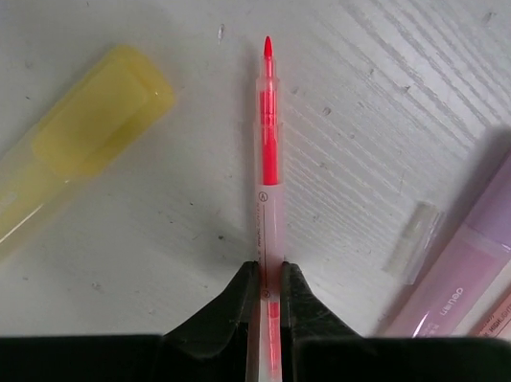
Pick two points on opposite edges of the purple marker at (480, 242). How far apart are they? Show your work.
Real span ~ 2.2 cm
Opposite edges: (460, 227), (506, 262)
Span in the image = sqrt((506 - 460)**2 + (262 - 227)**2) = 58 px
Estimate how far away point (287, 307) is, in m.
0.098
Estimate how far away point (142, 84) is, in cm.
11.4
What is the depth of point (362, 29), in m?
0.123
